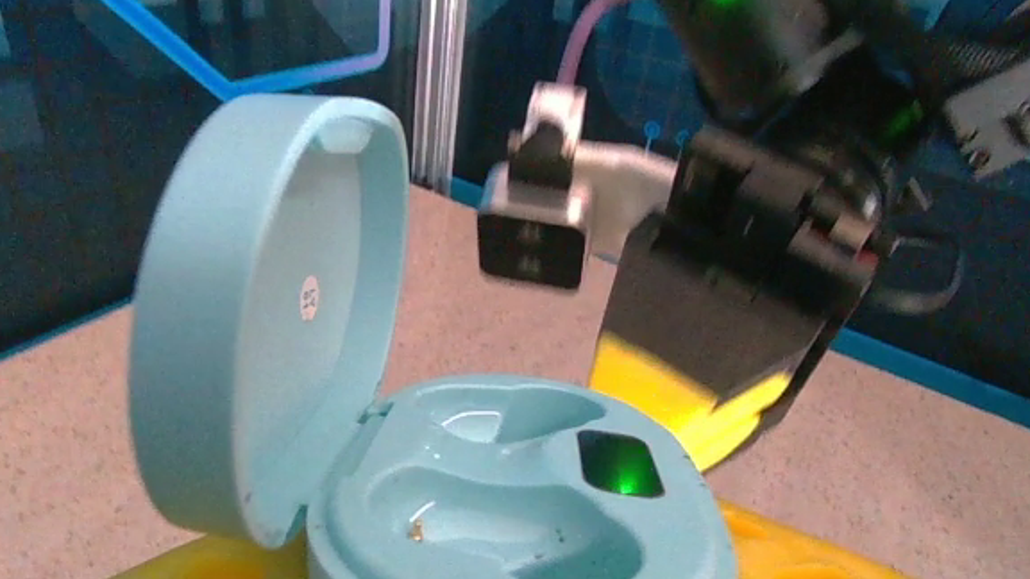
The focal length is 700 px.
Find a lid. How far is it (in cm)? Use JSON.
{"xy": [226, 304], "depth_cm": 5.0}
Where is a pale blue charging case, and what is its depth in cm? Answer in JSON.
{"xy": [483, 578], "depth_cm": 5.2}
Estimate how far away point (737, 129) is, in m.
0.273
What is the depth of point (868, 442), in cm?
54.2
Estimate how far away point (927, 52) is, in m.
0.225
